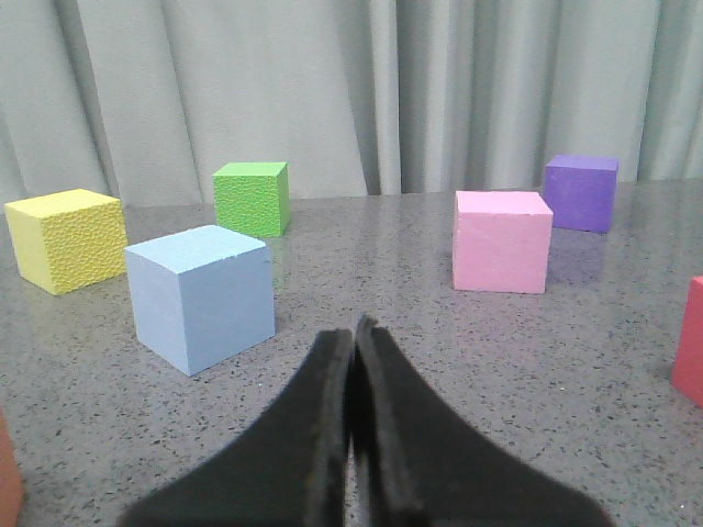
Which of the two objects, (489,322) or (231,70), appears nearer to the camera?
(489,322)

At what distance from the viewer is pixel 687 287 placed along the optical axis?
1.279 feet

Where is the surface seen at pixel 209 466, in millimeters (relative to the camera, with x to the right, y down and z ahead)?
(-17, 28, 66)

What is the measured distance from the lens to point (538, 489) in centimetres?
6.1

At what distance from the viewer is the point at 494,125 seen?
0.672 metres

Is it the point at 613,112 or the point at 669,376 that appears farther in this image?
the point at 613,112

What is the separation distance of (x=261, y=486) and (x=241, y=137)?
59.2 cm

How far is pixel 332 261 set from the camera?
1.478 feet

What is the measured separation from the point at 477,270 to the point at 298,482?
1.106ft

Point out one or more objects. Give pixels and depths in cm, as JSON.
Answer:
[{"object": "yellow cube", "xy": [66, 237], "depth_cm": 39.3}]

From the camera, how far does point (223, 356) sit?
307 mm

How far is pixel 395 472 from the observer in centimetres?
6.7

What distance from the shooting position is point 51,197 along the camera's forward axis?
42.8 centimetres

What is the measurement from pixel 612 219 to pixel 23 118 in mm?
618

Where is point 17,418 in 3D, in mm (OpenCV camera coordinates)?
(-162, 87, 263)

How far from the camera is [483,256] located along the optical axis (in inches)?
14.98

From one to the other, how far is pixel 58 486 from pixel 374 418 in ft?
0.645

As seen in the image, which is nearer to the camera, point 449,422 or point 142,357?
point 449,422
